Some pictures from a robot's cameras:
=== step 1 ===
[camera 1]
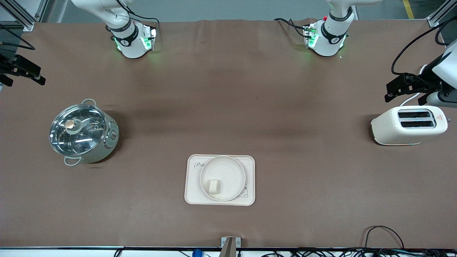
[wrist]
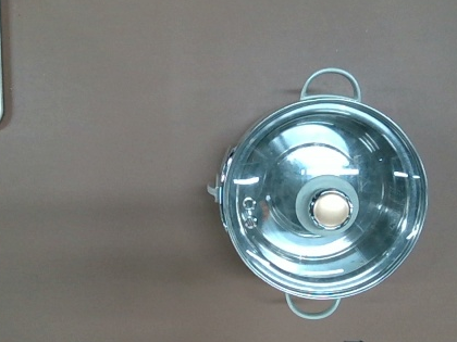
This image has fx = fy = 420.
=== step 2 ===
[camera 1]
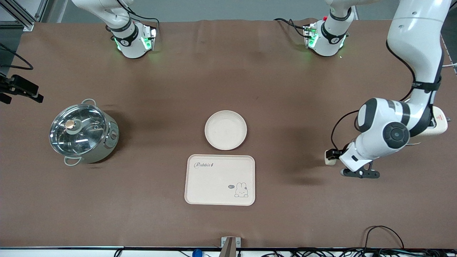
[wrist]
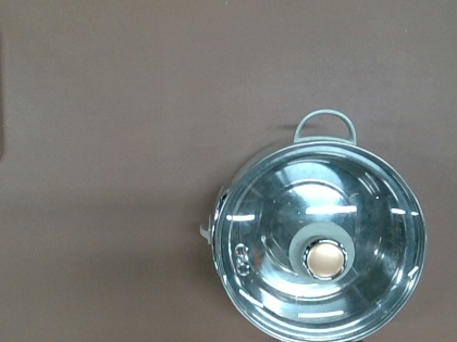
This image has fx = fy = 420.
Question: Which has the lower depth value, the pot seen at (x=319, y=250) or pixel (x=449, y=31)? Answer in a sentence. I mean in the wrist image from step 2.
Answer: It's the pot seen at (x=319, y=250).

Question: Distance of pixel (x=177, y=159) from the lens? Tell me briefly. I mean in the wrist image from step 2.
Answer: 617 mm from the camera.

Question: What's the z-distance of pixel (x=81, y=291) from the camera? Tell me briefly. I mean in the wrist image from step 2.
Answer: Estimated at 642 mm.

